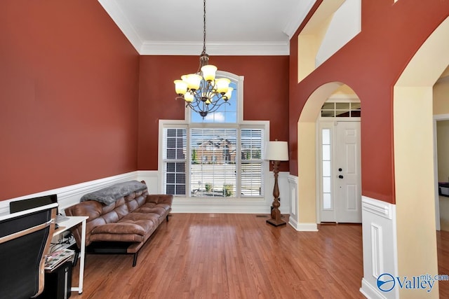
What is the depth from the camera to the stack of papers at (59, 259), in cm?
178.9
